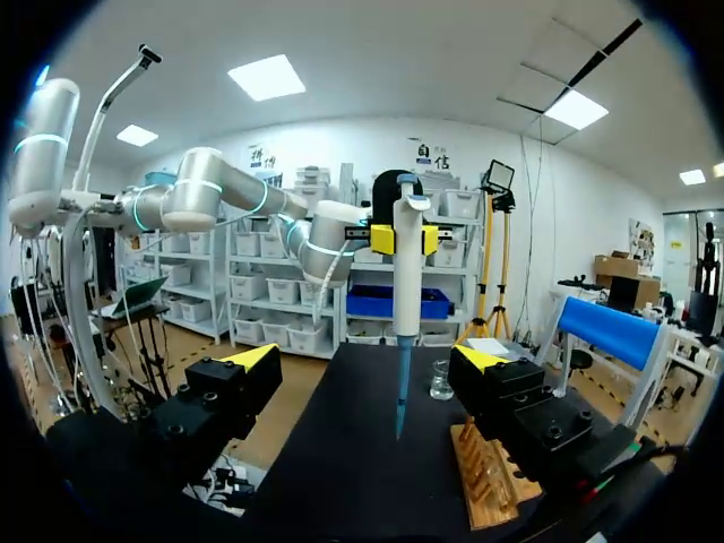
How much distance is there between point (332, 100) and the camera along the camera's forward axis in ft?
6.731

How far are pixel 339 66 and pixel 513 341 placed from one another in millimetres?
3350

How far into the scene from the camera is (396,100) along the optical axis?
6.626 feet

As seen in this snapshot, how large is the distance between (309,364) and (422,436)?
1870 millimetres

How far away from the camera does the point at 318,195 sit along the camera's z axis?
6.672 ft

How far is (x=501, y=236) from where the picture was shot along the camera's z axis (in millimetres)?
2275

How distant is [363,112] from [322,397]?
273.9 centimetres

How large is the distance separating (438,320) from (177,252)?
289.4cm

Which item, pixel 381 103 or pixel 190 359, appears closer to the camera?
pixel 190 359

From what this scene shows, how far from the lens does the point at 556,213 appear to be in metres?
2.216

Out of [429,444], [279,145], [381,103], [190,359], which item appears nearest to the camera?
[429,444]

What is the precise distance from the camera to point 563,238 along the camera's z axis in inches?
87.50

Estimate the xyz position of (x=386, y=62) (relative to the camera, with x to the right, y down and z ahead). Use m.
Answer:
(0.160, -1.669, 1.439)

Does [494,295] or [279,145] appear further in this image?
[279,145]

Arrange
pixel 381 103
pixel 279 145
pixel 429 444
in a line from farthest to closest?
pixel 279 145, pixel 381 103, pixel 429 444

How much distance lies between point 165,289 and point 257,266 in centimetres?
137.9

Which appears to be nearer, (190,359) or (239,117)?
(190,359)

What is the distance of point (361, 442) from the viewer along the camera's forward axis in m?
0.343

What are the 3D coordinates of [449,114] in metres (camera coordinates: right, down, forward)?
(0.923, -1.678, 2.168)

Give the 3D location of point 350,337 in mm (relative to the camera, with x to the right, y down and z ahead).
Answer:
(-145, 627, 2004)

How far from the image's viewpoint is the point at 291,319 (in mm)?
2246

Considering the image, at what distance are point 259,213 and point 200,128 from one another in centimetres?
300.6

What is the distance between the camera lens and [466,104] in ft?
6.206
